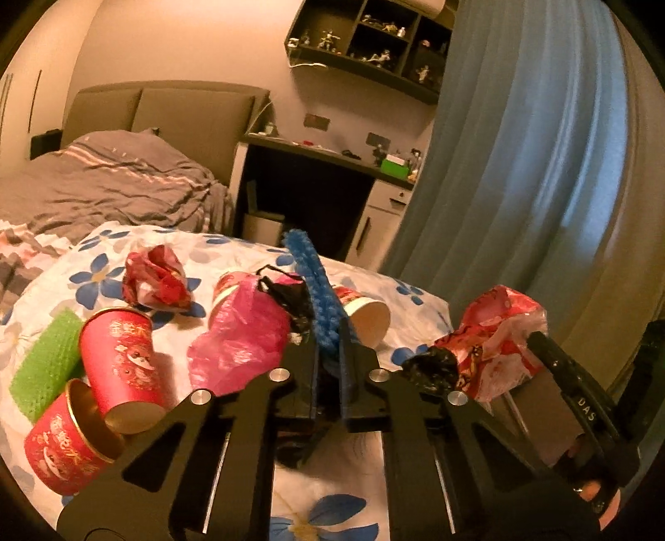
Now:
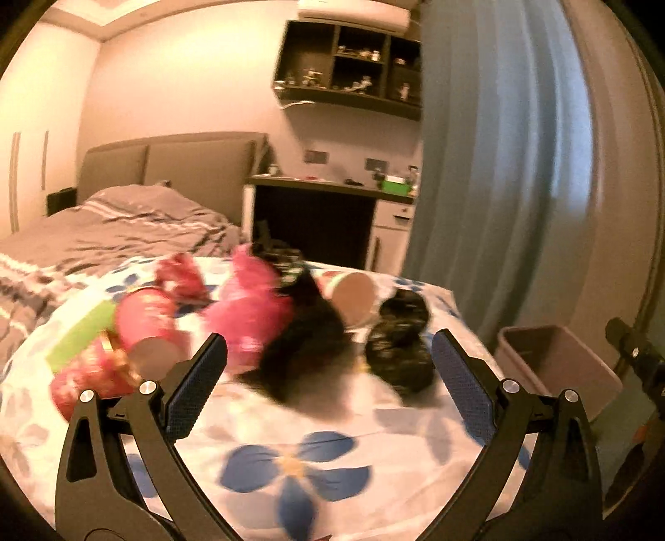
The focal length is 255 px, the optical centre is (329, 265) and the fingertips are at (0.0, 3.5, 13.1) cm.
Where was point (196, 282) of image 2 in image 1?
[177, 289]
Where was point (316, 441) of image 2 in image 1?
[328, 505]
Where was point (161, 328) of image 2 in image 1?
[138, 384]
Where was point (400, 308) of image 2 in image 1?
[433, 370]
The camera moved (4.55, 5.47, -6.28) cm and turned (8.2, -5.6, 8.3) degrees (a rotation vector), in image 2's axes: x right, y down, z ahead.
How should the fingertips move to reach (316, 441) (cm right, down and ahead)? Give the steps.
In image 1: (328, 505)
Lens distortion: too large to triangulate
Estimated depth: about 15.7 cm
Right of the camera: about -1.0 cm
Down from the camera: about 13.1 cm
From the fingertips = (right, down, depth) - fingertips = (-1.0, 13.1, 15.7) - (0.0, 3.5, 13.1) = (-1.0, 9.6, 2.6) cm
Between the fingers? no
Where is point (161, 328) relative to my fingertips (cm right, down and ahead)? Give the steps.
In image 1: (138, 384)
Lens distortion: too large to triangulate
Estimated depth: about 17.8 cm
Right of the camera: about -14.4 cm
Down from the camera: about 5.4 cm
From the fingertips = (right, down, depth) - fingertips = (-14.4, 5.4, 17.8) - (0.0, 3.5, 13.1) = (-14.4, 1.9, 4.7) cm
Between the fingers? no
